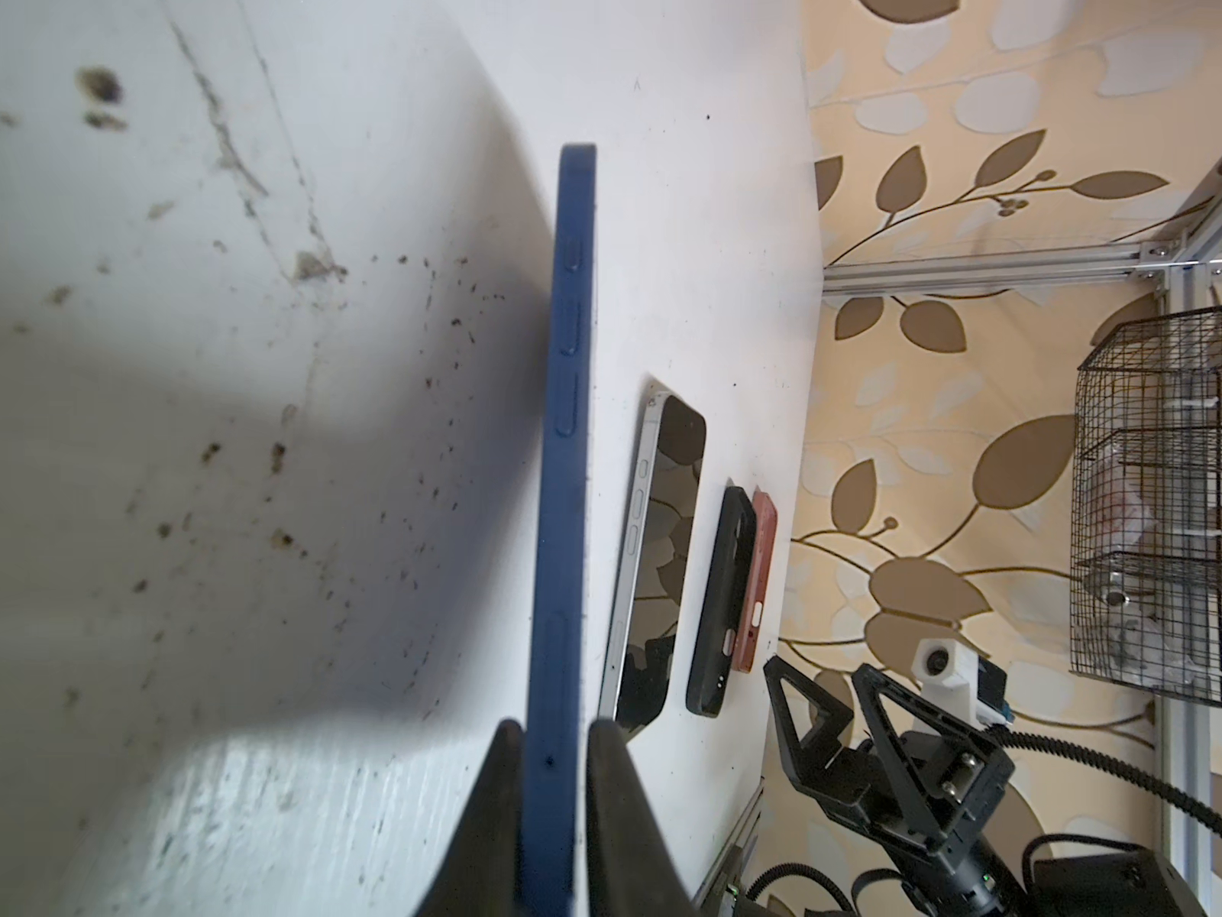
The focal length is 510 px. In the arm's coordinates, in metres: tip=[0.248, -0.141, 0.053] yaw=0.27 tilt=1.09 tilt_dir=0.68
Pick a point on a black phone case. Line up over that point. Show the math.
Black phone case: pixel (738, 517)
Spot straight below the gripper: (388, 690)
Error right in the image ≈ 0.331 m
Error up in the image ≈ -0.024 m, after correcting for the viewing angle (in raw pixels, the point is above the landing spot)
Image right, in the arm's axes = (cos(yaw), sin(yaw)) = (cos(0.27), sin(0.27)) = (0.964, 0.267)
Image up, in the arm's axes = (-sin(yaw), cos(yaw)) = (-0.267, 0.964)
Move = error right × image right + error up × image up = 0.331 × (0.964, 0.267) + (-0.024) × (-0.267, 0.964) = (0.325, 0.065) m
Goal = tip + move = (0.248, -0.141) + (0.325, 0.065) = (0.573, -0.076) m
Distance to move = √(0.325² + 0.065²) = 0.331 m
Lined up before the move (within 0.02 m)? 0.331 ≥ 0.02, so no
